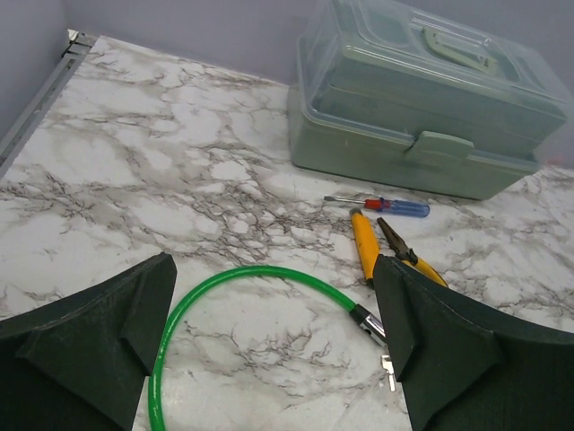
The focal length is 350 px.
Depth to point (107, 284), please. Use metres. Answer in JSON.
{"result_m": 0.107}
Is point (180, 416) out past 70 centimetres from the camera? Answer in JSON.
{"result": false}
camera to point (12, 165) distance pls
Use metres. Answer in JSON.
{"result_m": 0.432}
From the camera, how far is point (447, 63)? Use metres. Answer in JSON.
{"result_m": 0.472}
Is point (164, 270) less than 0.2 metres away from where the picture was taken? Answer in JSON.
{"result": true}
